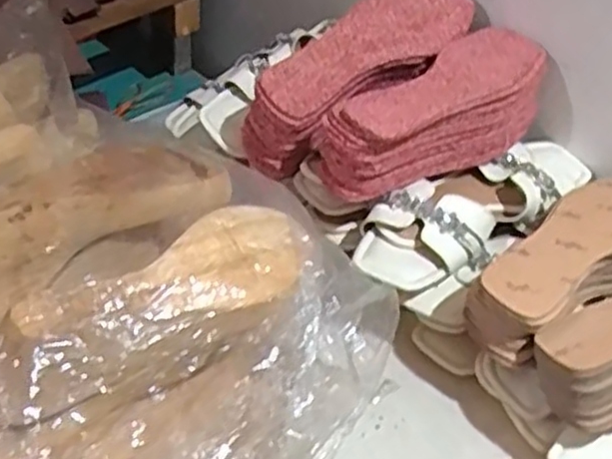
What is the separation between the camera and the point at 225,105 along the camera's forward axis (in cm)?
76.2

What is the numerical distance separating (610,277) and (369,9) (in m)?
0.34

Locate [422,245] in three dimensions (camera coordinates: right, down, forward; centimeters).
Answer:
(10.3, 1.5, 66.3)

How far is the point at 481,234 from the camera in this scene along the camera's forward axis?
0.69 m

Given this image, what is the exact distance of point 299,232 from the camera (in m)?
0.52

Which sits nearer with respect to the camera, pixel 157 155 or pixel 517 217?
pixel 157 155

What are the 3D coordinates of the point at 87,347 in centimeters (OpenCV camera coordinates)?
(-12.1, 6.6, 42.0)

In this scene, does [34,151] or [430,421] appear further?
[430,421]

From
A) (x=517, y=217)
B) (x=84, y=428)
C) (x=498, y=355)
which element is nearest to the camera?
(x=84, y=428)

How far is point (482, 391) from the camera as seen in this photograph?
66.9 centimetres

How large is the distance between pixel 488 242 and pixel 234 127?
0.28 metres

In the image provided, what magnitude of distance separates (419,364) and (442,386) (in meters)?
0.03

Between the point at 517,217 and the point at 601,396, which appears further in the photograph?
the point at 517,217

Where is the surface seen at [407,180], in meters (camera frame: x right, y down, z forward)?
(0.093, -0.045, 0.683)

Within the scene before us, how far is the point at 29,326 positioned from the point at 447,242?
1.222ft

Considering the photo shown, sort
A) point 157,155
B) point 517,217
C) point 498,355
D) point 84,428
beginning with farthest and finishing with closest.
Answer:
point 517,217, point 498,355, point 157,155, point 84,428

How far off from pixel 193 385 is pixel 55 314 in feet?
0.45

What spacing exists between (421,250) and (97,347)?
329mm

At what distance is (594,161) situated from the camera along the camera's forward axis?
30.23 inches

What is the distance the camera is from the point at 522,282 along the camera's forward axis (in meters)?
0.58

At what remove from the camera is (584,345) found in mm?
560

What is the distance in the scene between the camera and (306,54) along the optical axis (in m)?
0.70

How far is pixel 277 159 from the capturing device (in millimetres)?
710
